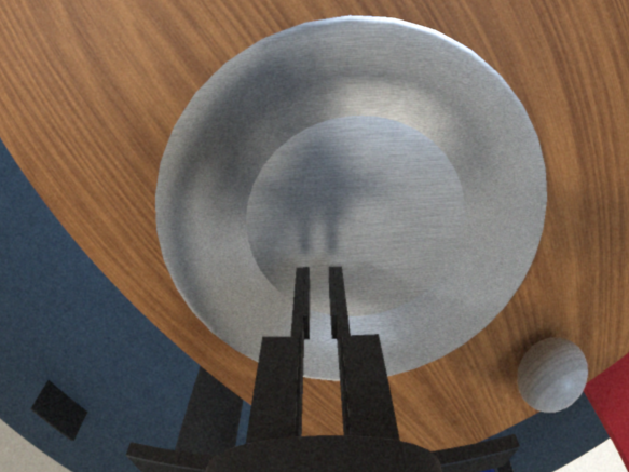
| the plate at (352, 189) depth value | 17.9 cm. |
| true distance the plate at (352, 189) to point (399, 265) | 5.8 cm. |
| distance between the ball at (552, 375) and point (533, 52) | 22.9 cm. |
